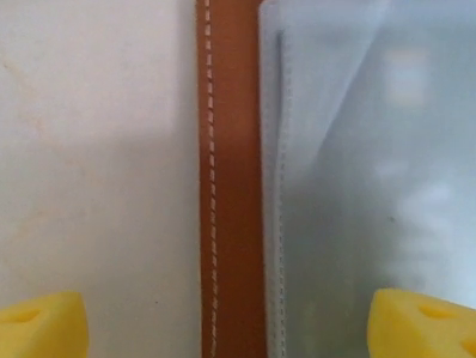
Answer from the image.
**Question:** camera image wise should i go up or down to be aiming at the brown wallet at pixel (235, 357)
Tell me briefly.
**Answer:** In the picture, down.

